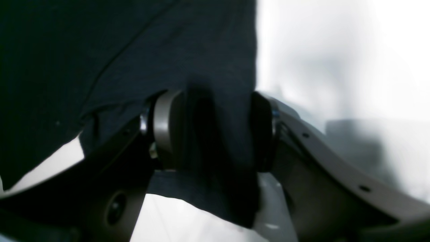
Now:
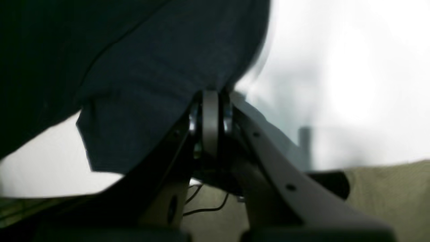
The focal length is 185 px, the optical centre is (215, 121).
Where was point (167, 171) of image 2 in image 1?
on the gripper
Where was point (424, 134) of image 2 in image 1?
out of view
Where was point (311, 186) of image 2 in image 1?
on the gripper
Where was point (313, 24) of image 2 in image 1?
[299, 89]
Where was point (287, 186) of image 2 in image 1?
on the gripper
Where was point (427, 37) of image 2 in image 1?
out of view
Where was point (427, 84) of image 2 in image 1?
out of view
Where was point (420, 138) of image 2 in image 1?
out of view
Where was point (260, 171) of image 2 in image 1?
on the gripper
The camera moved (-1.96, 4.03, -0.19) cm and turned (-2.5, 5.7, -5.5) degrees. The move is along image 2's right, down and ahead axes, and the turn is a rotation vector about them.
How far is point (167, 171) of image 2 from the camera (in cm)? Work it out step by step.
In image 1: it moves with the camera, so can't triangulate
Depth by eye ~ 6.3 cm
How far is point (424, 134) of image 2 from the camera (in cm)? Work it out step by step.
In image 1: out of view, so can't triangulate
Depth by eye ~ 10.2 cm
